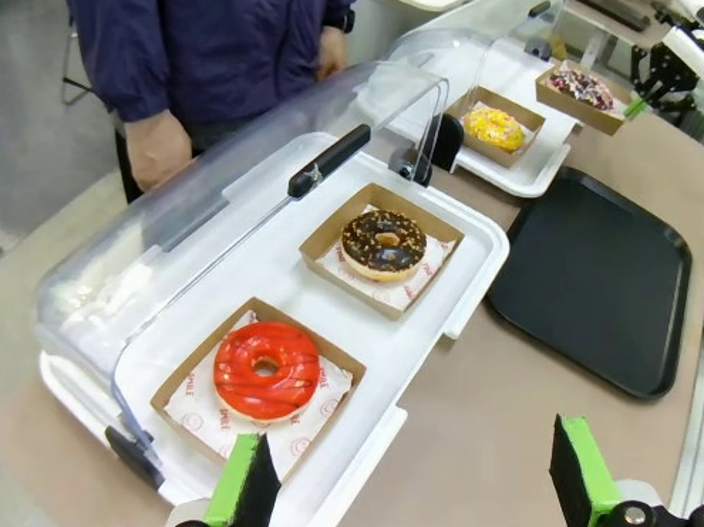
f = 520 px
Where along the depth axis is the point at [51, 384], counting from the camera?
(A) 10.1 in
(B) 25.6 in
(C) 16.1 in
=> (C)
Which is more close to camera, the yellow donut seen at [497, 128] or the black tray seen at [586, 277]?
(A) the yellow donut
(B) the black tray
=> (B)
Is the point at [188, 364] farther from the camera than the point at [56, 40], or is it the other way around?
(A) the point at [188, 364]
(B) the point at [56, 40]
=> (B)
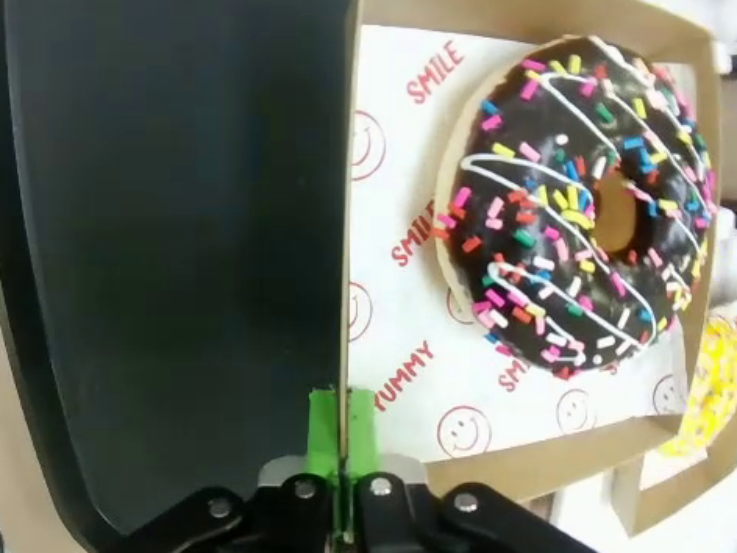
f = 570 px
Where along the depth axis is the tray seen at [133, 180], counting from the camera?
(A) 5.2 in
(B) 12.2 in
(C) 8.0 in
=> (C)
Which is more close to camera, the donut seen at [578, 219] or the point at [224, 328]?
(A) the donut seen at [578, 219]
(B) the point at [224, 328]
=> (A)
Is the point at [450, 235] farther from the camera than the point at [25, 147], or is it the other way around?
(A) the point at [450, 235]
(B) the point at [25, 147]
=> (B)
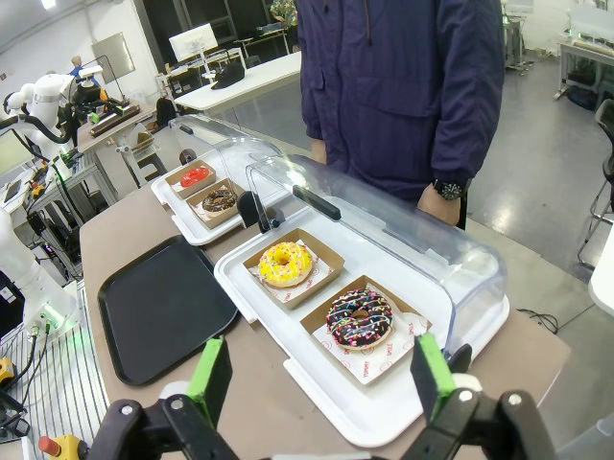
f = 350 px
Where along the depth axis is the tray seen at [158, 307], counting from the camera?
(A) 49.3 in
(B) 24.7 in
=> (B)
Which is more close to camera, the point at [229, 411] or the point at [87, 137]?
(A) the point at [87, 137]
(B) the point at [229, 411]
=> (B)
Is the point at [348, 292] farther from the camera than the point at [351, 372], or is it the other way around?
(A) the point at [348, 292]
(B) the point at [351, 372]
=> (A)
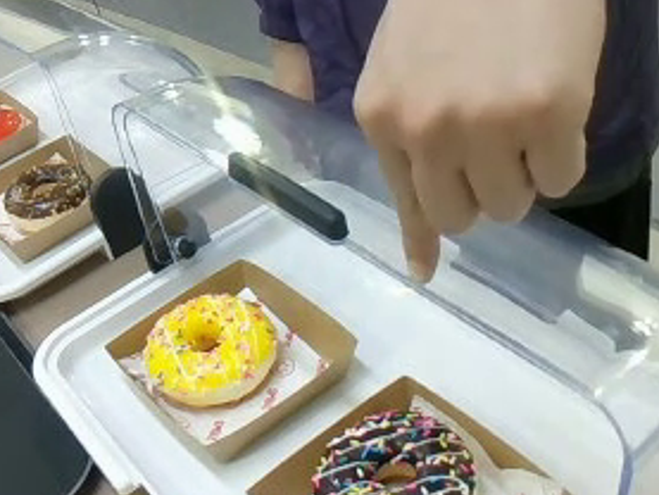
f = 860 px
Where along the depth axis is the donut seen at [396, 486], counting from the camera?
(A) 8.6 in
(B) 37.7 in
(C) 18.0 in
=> (C)
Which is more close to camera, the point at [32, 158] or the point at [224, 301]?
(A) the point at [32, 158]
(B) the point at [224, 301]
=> (B)
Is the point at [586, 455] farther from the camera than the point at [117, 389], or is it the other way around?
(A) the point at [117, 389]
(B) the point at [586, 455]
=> (A)
